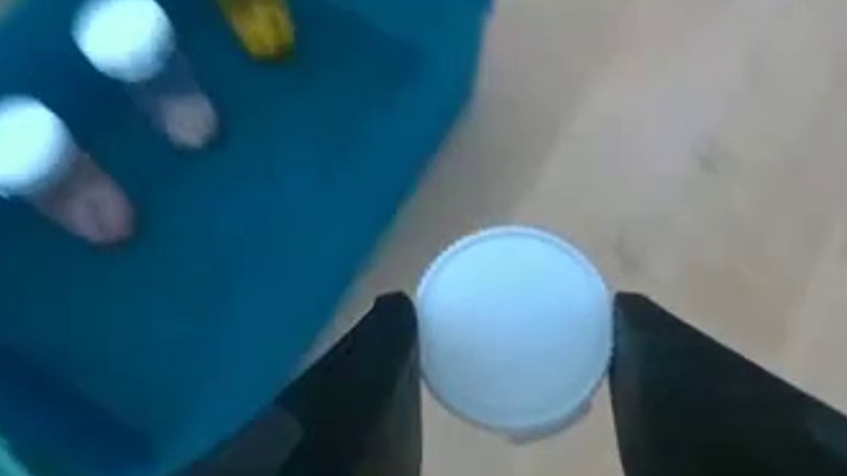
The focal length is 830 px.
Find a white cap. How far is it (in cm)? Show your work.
Position in the image: (515, 303)
Edges: (509, 229), (522, 438)
Apparent size = sqrt((522 - 509)^2 + (438 - 229)^2) = 209 px
Real size ≈ 2.6 cm
Depth = focal length * real size / apparent size = 830 * 2.6 / 209 = 10.3 cm
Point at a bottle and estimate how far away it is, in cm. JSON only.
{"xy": [121, 26], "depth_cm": 24.3}
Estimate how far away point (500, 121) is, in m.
0.293
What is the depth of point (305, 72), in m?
0.306
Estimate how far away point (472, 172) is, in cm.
28.6
